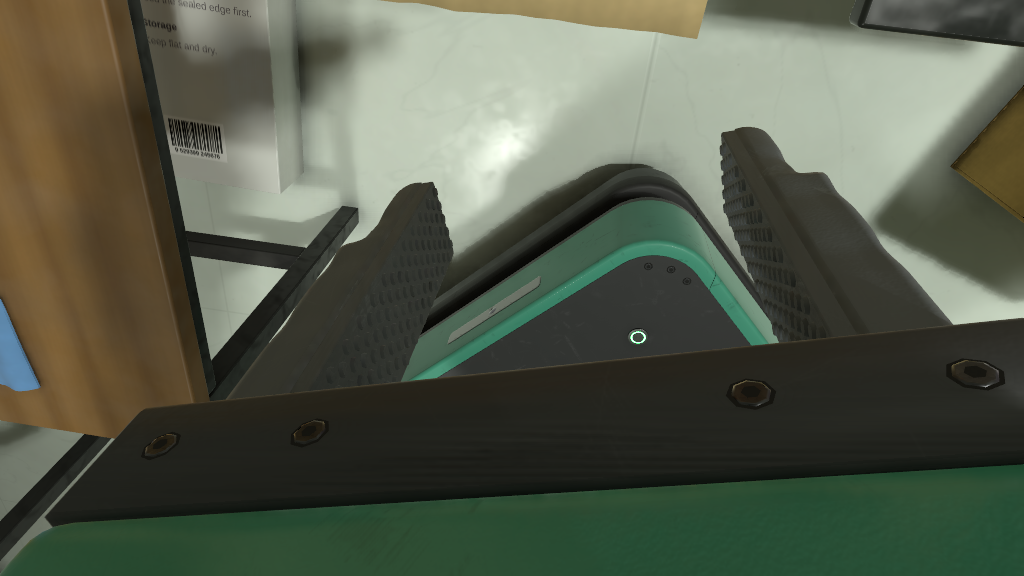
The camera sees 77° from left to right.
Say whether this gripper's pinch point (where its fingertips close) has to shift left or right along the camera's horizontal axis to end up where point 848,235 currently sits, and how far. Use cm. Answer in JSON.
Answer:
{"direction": "right", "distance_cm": 3.9}

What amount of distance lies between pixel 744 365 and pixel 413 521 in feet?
0.127

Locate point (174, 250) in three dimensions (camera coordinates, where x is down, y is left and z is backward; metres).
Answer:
(-0.028, 0.248, -0.472)

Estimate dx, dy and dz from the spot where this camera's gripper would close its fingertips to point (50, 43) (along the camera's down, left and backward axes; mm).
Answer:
(-121, 296, -203)

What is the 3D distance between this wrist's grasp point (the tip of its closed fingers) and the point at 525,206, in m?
0.717

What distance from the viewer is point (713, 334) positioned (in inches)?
26.28

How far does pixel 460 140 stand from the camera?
85.7 cm

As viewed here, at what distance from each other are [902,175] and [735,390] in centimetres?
89.3

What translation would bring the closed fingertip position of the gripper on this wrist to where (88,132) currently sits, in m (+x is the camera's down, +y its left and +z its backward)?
(-0.074, 0.292, -0.231)

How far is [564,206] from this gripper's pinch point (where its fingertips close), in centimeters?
71.2

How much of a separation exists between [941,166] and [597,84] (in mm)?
441

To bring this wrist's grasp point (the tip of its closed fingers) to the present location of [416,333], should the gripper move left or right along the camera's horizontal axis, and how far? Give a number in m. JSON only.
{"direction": "left", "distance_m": 0.042}

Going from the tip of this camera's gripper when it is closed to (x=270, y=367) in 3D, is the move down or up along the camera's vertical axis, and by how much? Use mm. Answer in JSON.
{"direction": "down", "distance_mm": 40}

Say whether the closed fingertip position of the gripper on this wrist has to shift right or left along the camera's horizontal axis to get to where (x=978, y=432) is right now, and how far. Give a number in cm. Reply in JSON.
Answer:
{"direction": "right", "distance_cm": 2.2}

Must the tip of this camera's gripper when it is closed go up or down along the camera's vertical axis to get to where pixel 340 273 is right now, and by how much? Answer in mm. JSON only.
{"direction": "down", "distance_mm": 23}

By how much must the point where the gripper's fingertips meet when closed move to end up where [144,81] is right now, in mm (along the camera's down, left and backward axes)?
(-112, 265, -247)

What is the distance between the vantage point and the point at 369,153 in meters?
0.882

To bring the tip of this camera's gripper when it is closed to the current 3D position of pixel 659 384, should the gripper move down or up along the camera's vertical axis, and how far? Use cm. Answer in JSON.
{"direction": "down", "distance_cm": 3.7}

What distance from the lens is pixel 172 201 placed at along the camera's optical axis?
48.0cm

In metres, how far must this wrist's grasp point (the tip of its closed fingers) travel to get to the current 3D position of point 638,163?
0.691
